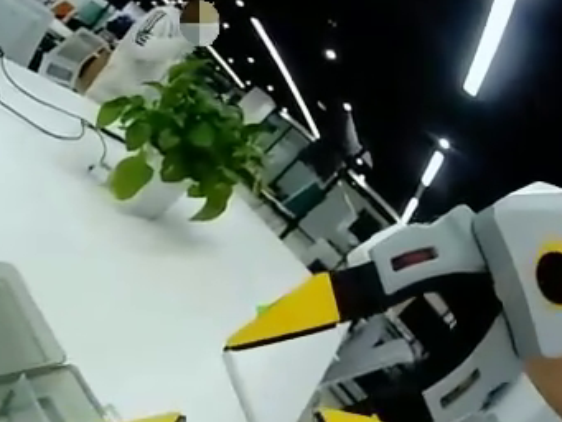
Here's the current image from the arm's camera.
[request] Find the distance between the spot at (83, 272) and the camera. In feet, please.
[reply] Around 1.2 ft.
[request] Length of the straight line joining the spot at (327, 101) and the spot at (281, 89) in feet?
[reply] It comes to 3.0 ft.
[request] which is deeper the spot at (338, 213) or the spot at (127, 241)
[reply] The spot at (338, 213) is the more distant one.
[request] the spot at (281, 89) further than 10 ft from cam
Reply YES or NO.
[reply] YES.
